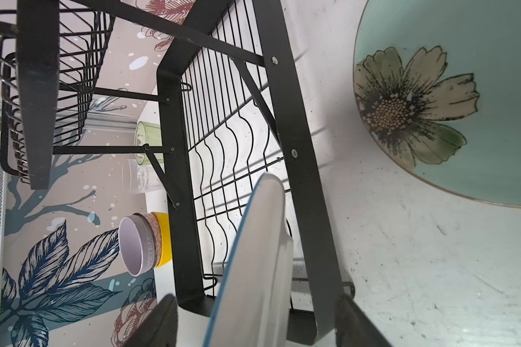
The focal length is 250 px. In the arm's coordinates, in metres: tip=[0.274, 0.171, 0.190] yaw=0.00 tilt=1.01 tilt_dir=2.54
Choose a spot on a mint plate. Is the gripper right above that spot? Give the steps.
Mint plate: at (513, 46)
Spot straight below the gripper: (423, 235)
Offset right in the image ≈ 0.056 m
Offset up in the image ≈ 0.124 m
Image right, in the arm's axes = (cos(yaw), sin(yaw)) = (cos(0.00), sin(0.00)) = (1.000, 0.000)
Image up, in the arm's axes = (-sin(yaw), cos(yaw)) = (0.000, 1.000)
Move = offset right · image right + offset up · image up = 0.056 · (1.000, 0.000) + 0.124 · (0.000, 1.000) = (0.056, 0.124) m
Target = tip + move = (0.274, 0.171) + (0.056, 0.124) = (0.330, 0.295) m
Distance to move = √(0.056² + 0.124²) = 0.136 m
Lined up (within 0.02 m)? 0.136 ≥ 0.02, so no
